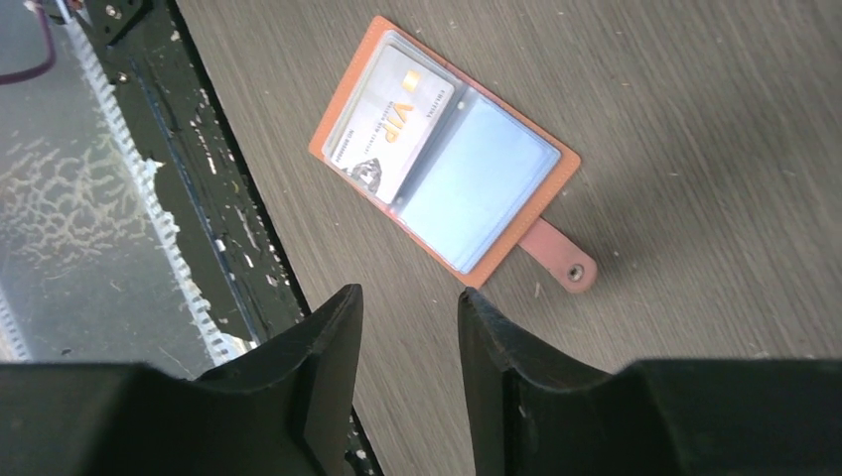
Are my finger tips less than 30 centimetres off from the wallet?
Yep

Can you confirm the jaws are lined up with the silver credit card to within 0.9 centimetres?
Nope

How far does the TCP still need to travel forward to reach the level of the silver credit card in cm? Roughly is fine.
16 centimetres

